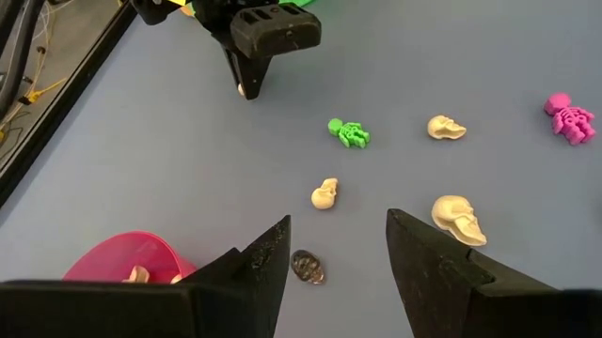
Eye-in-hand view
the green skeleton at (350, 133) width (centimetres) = 1.9
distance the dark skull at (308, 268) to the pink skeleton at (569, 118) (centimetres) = 18.6
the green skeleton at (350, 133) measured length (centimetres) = 3.2
